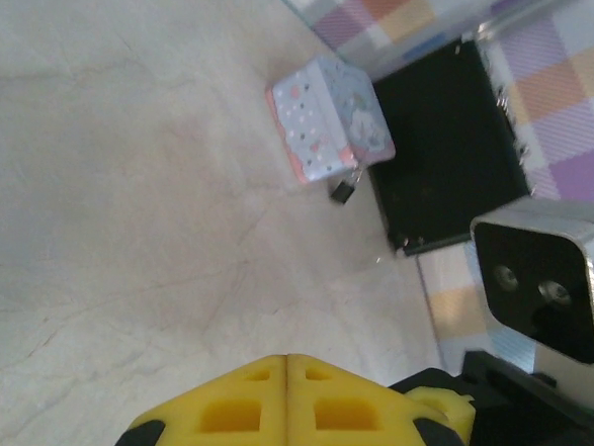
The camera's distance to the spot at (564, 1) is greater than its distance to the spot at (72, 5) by 450 millimetres.
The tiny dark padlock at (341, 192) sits 526 millimetres from the camera.
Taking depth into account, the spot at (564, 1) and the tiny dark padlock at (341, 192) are 587 millimetres apart.
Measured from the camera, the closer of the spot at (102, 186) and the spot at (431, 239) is the spot at (102, 186).
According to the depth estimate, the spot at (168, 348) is 256 millimetres from the camera.
